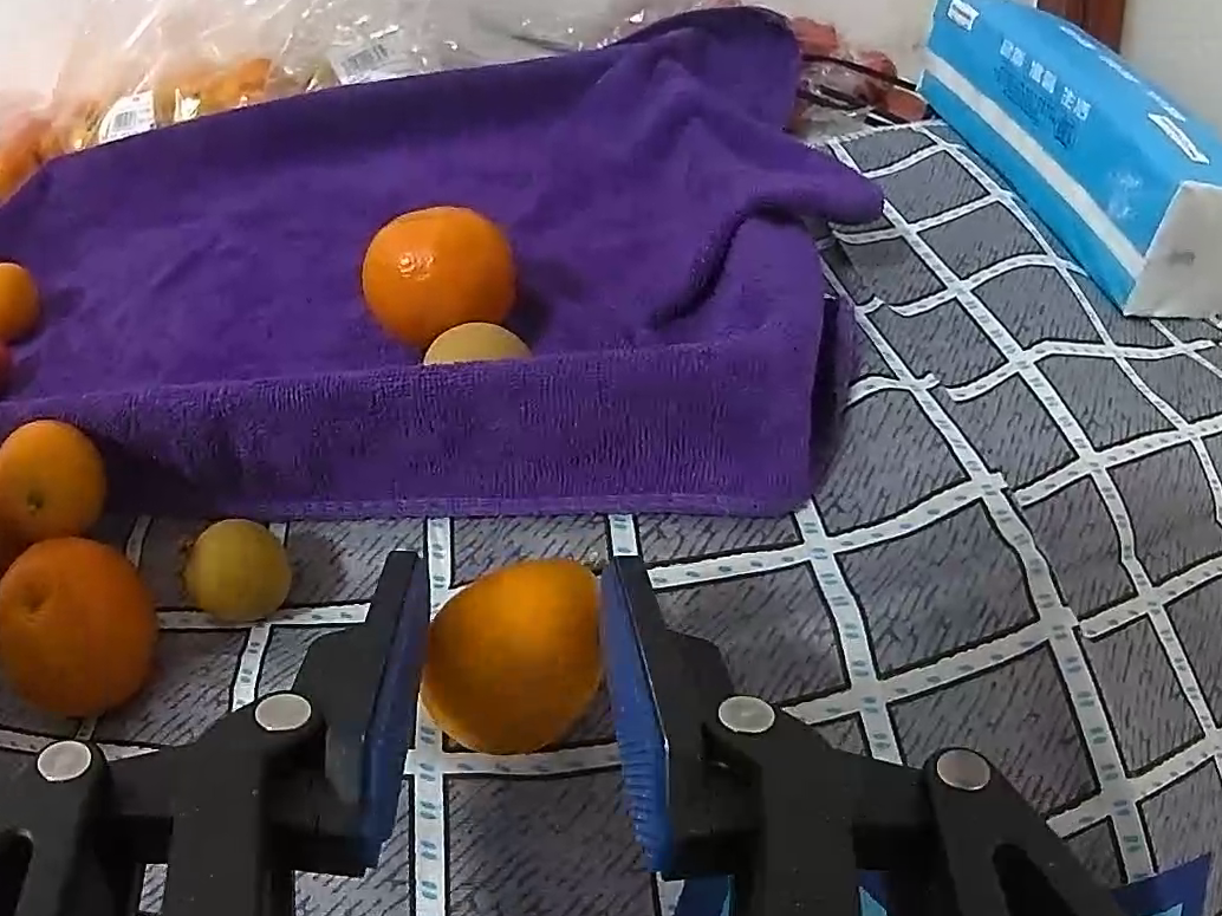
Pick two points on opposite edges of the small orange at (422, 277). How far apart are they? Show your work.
Physical size ≈ 4.2 cm
Opposite edges: (364, 297), (510, 249)
Apparent size = √((510 − 364)² + (297 − 249)²) = 154 px
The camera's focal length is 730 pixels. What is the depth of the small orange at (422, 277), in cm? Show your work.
Depth = focal length × physical size / apparent size = 730 × 4.2 / 154 = 19.9 cm
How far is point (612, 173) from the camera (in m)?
0.26
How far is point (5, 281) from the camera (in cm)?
24.2
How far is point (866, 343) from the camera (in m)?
0.18
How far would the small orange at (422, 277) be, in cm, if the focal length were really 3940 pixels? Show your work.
Depth = focal length × physical size / apparent size = 3940 × 4.2 / 154 = 107.5 cm
